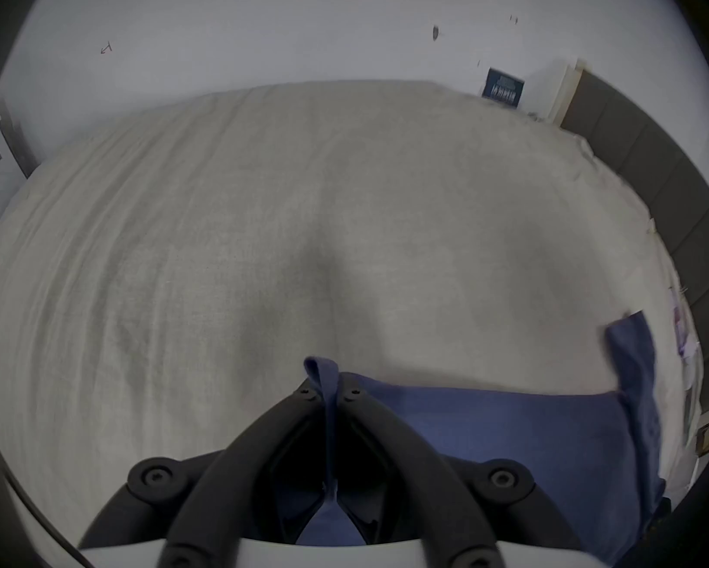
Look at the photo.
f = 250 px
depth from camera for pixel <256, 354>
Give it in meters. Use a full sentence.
From the lens, pixel <256, 354> is about 0.144m away.
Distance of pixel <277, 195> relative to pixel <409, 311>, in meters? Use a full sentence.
Pixel <409, 311> and pixel <277, 195> sit about 0.160m from each other.
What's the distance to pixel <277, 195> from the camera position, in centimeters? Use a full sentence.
The distance between the lens and pixel <277, 195> is 21.6cm.
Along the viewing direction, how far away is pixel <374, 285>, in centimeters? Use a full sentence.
The range from the camera to pixel <374, 285> is 17.9cm.
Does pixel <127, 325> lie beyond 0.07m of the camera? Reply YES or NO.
YES
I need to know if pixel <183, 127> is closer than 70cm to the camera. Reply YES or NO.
YES
